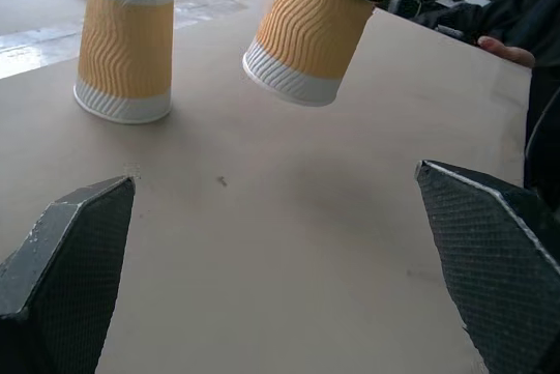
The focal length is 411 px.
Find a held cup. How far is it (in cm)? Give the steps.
Location: (309, 22)
Opposite edges: (272, 4), (359, 41)
Span in the image = √((359 - 272)² + (41 - 4)²) = 95 px
Physical span ≈ 5.9 cm
Distance from the camera = focal length × physical span / span in the image = 411 × 5.9 / 95 = 25.5 cm
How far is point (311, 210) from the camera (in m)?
0.25
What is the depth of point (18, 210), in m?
0.20
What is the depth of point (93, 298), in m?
0.08
